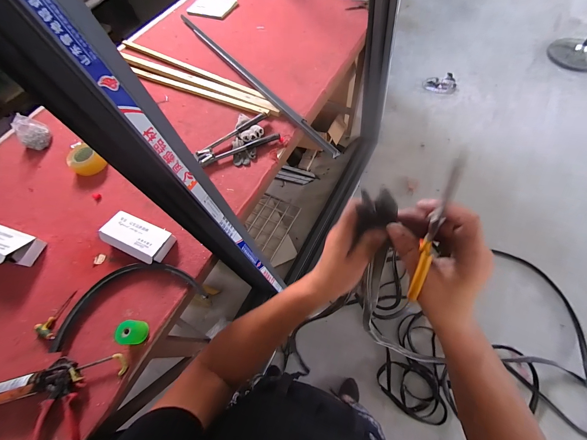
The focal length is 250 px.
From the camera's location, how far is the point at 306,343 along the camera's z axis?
4.645 feet

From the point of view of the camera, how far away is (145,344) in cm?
70.1

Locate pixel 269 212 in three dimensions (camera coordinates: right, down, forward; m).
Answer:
(-0.165, -0.054, 1.744)

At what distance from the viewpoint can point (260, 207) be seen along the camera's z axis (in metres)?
1.755

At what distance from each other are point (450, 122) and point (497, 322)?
152.4 centimetres

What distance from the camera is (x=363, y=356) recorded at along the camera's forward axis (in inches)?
53.07

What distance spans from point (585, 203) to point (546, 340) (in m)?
1.081

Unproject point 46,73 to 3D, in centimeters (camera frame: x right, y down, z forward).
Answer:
(-28.9, -17.1, 29.8)

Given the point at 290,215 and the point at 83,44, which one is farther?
the point at 290,215

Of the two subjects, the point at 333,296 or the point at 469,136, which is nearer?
the point at 333,296

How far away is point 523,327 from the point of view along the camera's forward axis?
4.527ft

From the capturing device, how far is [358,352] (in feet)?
4.466

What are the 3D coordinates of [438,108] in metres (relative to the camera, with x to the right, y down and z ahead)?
(1.174, -0.897, 2.057)

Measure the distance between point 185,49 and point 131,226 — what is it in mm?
1029

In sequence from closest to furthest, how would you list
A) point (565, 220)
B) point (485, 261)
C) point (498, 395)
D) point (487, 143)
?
point (485, 261) → point (498, 395) → point (565, 220) → point (487, 143)

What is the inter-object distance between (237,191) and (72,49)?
2.166 feet

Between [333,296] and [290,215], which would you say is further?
[290,215]

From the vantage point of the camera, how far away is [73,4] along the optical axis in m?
0.252

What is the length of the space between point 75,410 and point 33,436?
0.095m

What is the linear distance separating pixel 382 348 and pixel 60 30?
1.552 m

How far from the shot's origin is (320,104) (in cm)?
112.6

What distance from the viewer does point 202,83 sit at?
3.847ft

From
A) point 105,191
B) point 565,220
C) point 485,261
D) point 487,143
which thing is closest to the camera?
point 485,261
